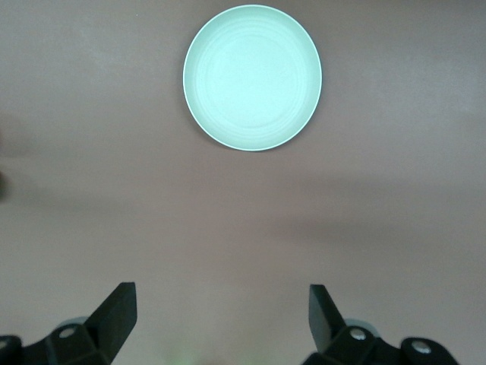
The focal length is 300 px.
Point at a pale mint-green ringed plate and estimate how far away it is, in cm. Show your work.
Location: (252, 81)
Edges: (183, 77), (321, 77)
Size in the image = 321 − 183 = 138 px
Physical size ≈ 22.4 cm
Distance = focal length × physical size / size in the image = 300 × 22.4 / 138 = 48.7 cm
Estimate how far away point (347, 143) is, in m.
0.525
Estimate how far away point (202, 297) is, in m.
0.603
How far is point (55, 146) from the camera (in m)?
0.520
